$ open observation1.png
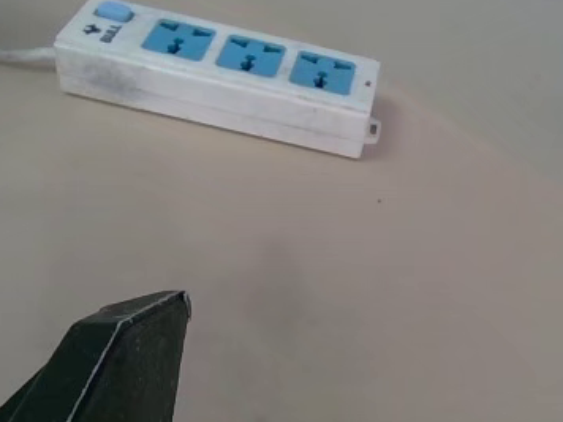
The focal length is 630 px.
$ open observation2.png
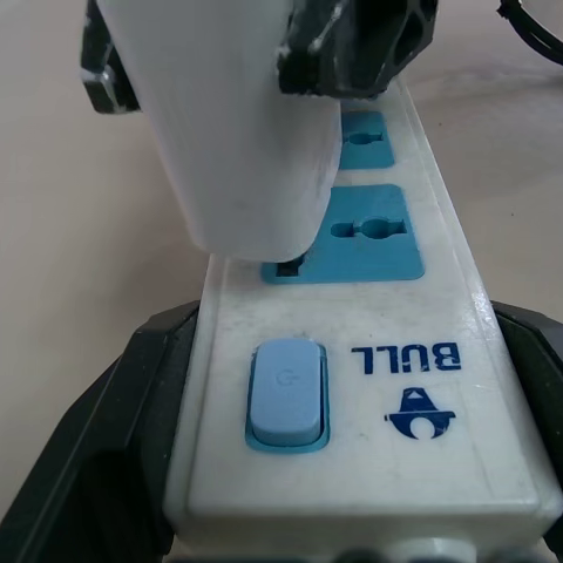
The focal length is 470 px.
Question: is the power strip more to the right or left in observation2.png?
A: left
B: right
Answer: B

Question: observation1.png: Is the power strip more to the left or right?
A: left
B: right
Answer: A

